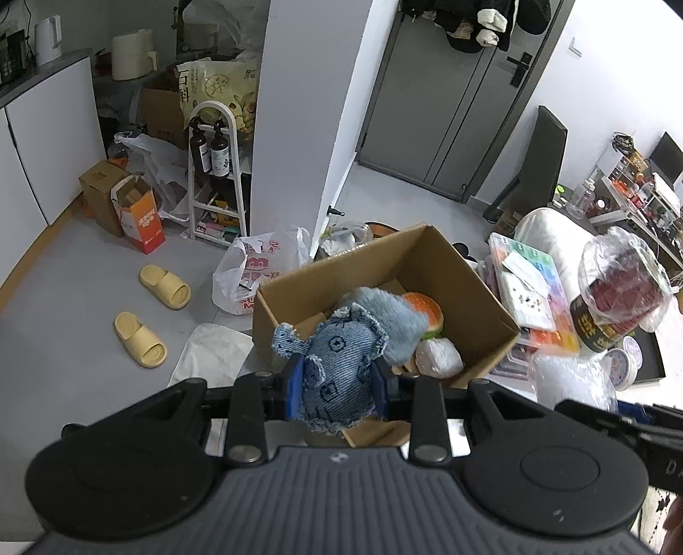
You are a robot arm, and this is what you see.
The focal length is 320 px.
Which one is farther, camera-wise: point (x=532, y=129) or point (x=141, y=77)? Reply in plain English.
Depth comparison of point (x=532, y=129) and point (x=141, y=77): the farther is point (x=532, y=129).
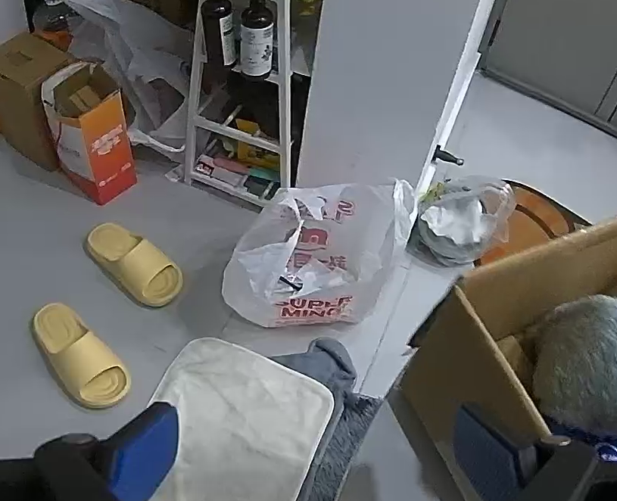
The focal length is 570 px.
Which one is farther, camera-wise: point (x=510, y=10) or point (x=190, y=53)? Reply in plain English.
Depth comparison of point (x=510, y=10) and point (x=190, y=53): the farther is point (x=510, y=10).
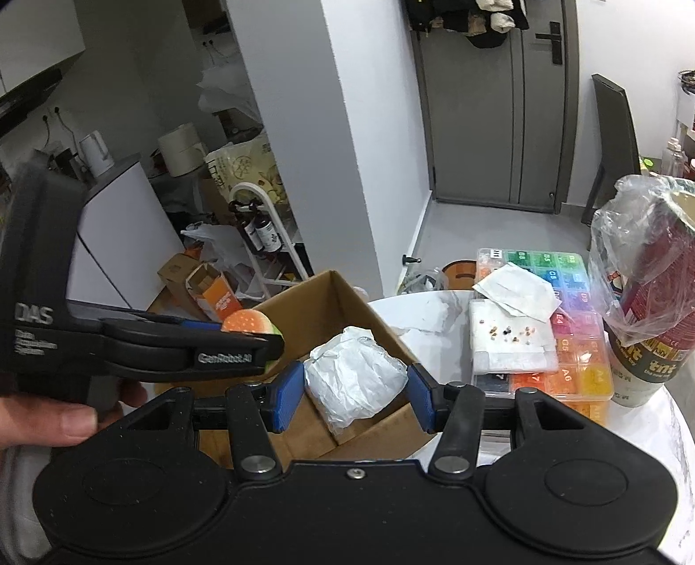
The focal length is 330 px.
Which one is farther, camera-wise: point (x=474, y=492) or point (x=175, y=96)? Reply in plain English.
Depth comparison of point (x=474, y=492) and point (x=175, y=96): the farther is point (x=175, y=96).
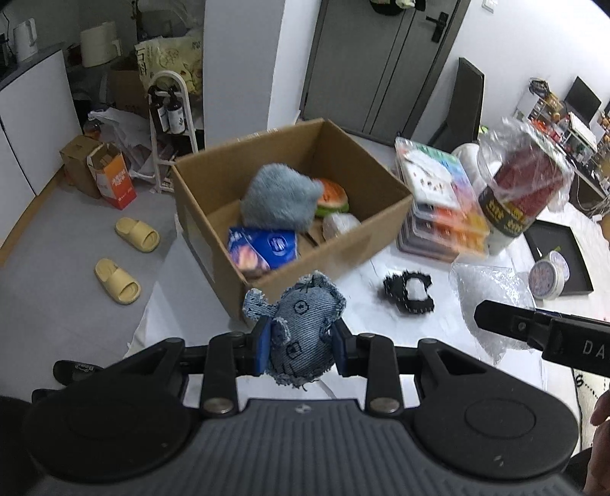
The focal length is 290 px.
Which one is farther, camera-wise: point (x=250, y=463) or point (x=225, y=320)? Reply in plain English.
Depth comparison of point (x=250, y=463) and point (x=225, y=320): the farther is point (x=225, y=320).
